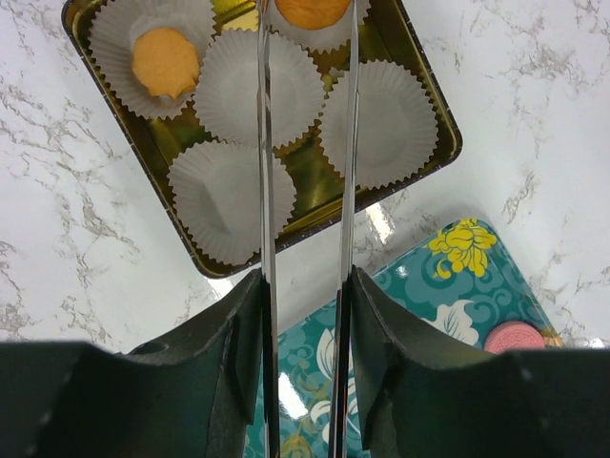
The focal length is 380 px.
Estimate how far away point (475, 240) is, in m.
0.27
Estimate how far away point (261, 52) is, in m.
0.22
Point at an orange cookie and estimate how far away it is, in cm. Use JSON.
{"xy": [166, 61], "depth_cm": 22.8}
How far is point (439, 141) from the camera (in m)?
0.23
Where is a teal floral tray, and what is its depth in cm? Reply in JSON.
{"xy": [460, 281], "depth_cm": 27.2}
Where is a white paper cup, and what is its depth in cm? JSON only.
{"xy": [396, 124], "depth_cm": 25.2}
